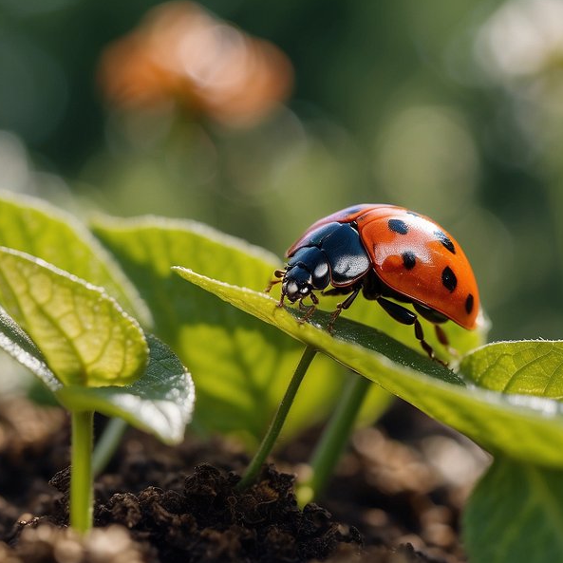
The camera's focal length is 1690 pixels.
how far is it the young plant sprout @ (x=60, y=341) to the green leaf @ (x=218, y=328)
Answer: 1.3 centimeters
Could you tell me how far apart the surface at (x=138, y=359) and the ladybug @ (x=384, y=269) really are?
Answer: 1.5 centimeters
Guess how far the young plant sprout @ (x=60, y=341) is from the lens.
Answer: 5.7 centimeters
Estimate depth: the ladybug @ (x=384, y=269).
Answer: 6.8 centimeters
Depth to the green leaf @ (x=218, y=328), please.
Answer: 6.9 centimeters
